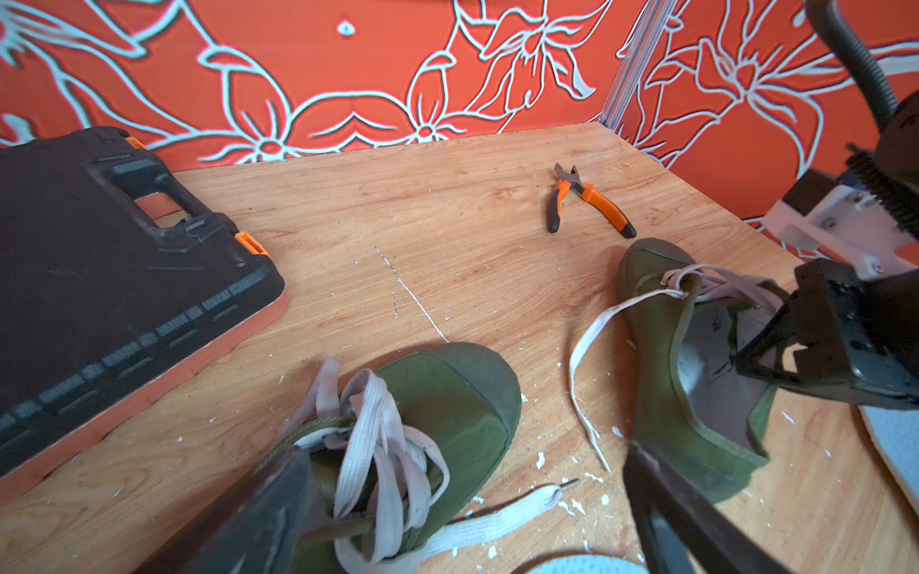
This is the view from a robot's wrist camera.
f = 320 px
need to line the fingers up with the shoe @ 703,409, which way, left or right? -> right
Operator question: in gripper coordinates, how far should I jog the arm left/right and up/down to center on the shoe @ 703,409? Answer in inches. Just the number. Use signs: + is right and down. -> 7, 4
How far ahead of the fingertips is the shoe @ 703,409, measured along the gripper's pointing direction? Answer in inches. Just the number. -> 4
